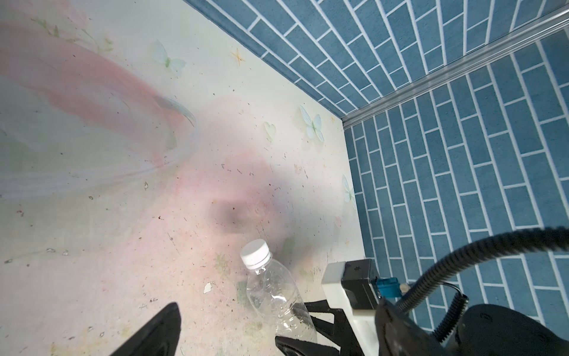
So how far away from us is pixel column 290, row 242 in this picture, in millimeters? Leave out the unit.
385
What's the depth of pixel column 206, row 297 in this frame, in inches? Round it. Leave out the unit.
10
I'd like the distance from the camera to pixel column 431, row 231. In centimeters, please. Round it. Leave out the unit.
59
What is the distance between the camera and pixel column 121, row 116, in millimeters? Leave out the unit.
222
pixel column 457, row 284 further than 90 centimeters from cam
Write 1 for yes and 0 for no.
0
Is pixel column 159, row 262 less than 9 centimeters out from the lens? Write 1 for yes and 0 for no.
0
